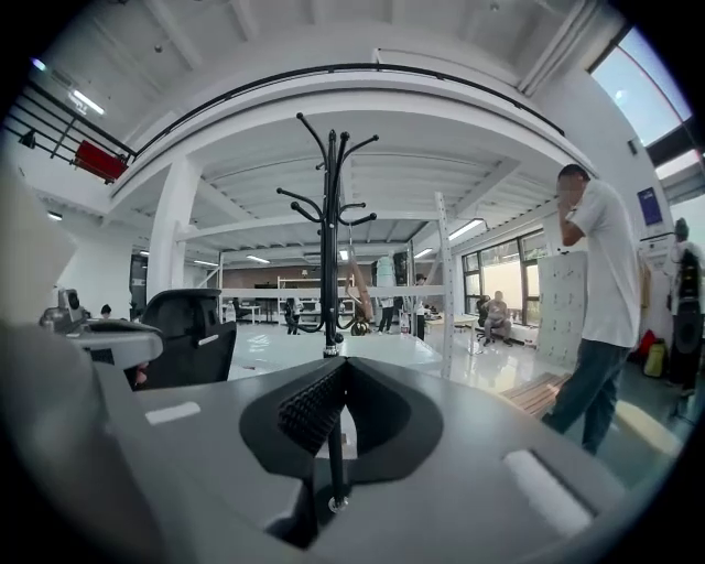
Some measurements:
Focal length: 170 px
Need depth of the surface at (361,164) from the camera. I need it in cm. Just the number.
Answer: 171
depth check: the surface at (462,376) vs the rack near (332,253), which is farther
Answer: surface at (462,376)
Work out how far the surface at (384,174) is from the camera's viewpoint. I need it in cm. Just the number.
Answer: 189
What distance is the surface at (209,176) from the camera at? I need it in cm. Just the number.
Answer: 157
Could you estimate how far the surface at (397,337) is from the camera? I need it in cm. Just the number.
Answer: 133
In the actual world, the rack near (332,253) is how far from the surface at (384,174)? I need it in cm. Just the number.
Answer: 194
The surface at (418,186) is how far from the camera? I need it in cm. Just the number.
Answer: 212
